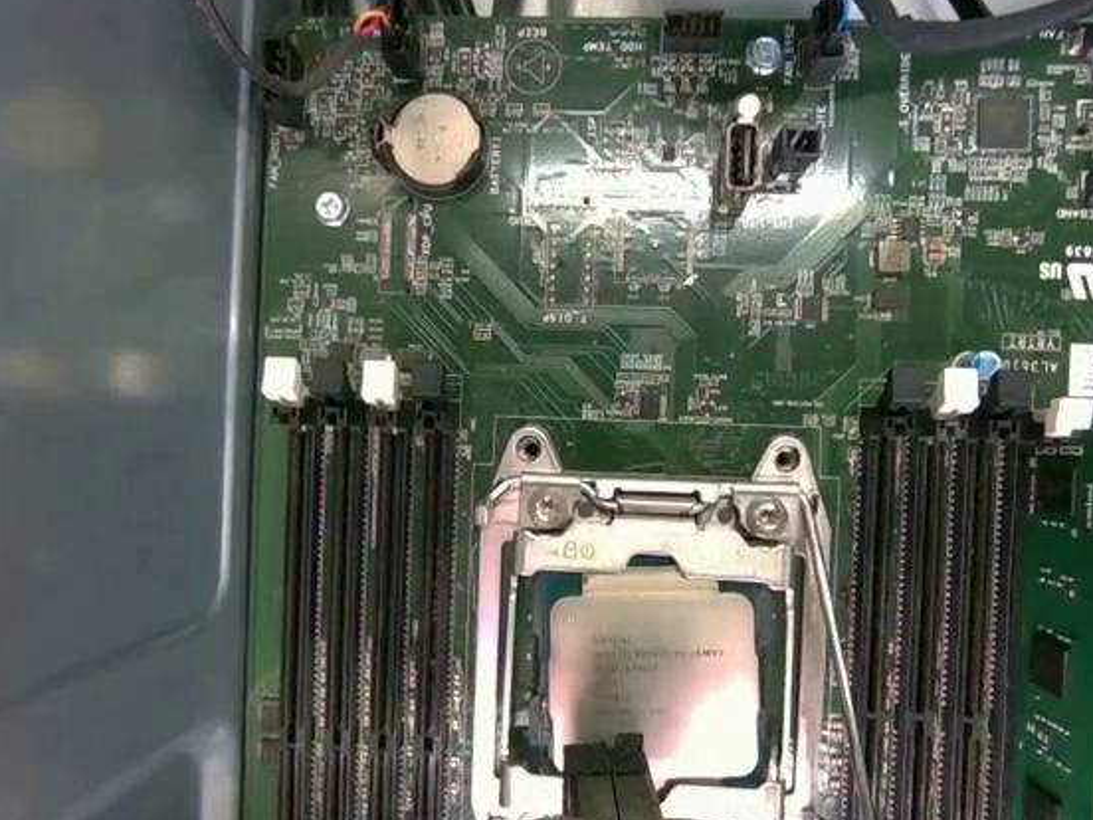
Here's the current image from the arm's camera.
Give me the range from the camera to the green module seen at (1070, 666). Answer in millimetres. 145 millimetres
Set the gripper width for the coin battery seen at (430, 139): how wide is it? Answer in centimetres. 2.4 centimetres
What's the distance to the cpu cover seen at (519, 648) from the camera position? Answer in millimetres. 171 millimetres
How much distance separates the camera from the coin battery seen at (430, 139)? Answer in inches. 6.7 inches
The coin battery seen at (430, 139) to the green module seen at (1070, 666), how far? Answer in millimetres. 165 millimetres
